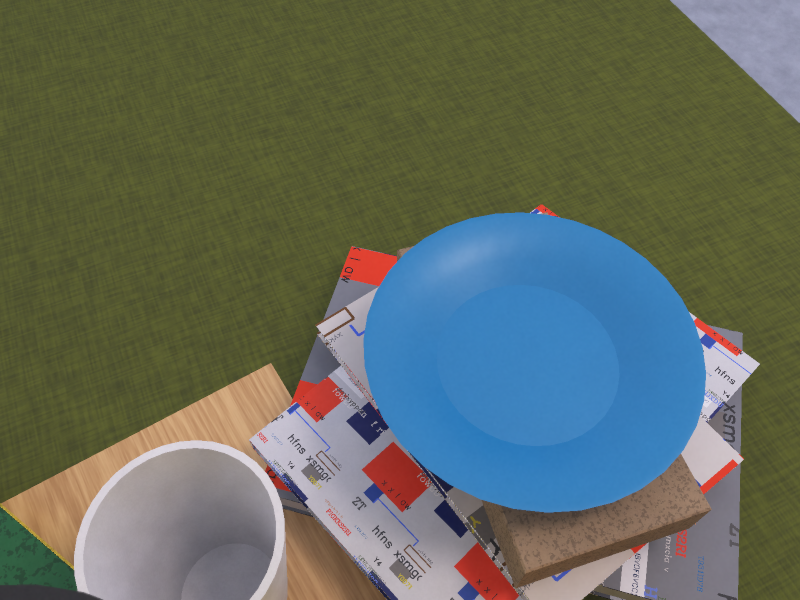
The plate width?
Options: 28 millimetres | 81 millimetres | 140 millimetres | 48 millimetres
140 millimetres
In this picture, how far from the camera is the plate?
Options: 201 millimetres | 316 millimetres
316 millimetres
